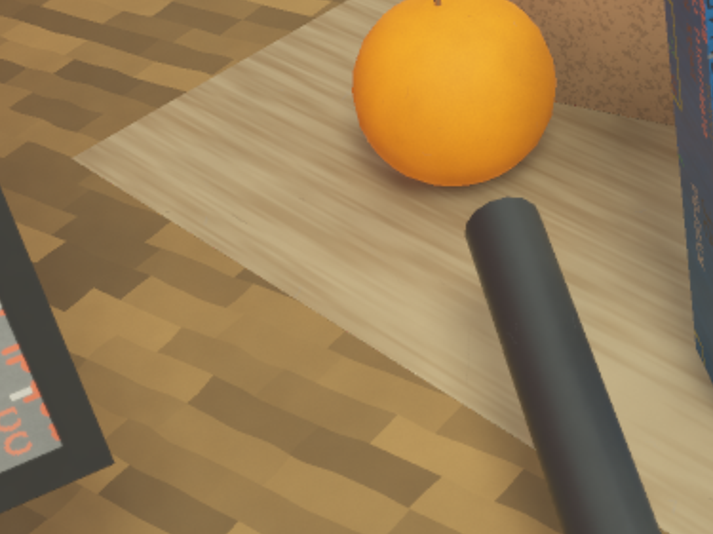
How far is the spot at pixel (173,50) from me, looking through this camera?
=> 0.696 m
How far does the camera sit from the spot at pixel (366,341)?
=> 0.508 m
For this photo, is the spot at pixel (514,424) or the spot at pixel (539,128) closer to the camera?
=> The spot at pixel (514,424)
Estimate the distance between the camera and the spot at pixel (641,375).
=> 0.468 m
